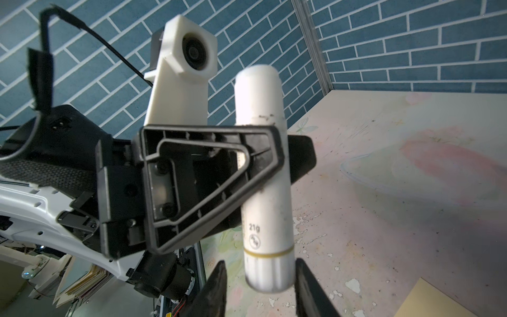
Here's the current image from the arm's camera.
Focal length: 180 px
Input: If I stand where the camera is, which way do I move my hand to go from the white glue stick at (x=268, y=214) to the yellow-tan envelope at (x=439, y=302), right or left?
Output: right
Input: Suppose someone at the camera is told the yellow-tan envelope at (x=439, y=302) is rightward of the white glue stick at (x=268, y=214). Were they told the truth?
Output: yes
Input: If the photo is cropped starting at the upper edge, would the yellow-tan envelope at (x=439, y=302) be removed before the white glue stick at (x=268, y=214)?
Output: no
